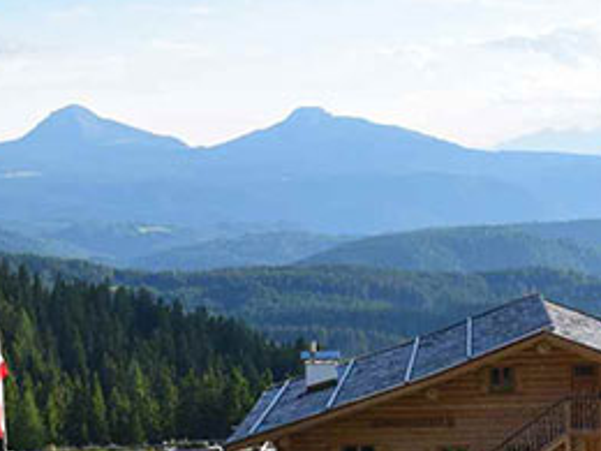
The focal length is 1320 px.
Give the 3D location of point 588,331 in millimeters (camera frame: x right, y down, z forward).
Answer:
(9625, 3614, 45710)

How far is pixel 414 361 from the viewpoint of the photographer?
151 ft

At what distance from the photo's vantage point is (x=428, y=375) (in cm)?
4314

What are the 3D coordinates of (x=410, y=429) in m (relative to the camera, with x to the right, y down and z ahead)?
(3.60, 6.73, 43.96)

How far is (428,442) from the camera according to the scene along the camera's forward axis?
4395 centimetres

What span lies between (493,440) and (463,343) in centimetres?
366

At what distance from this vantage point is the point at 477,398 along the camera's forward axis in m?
44.0

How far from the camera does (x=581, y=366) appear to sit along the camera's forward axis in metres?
43.9

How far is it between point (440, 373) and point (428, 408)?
1.58 meters

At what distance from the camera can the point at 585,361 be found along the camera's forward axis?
43861 millimetres

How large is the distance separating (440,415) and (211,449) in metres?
13.7

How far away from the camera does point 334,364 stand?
1936 inches

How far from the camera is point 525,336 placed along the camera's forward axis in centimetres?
4312

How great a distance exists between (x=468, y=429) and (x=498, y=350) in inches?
114

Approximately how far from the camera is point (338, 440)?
4382 centimetres

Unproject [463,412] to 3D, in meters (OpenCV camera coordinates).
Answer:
(5.32, 6.18, 44.03)
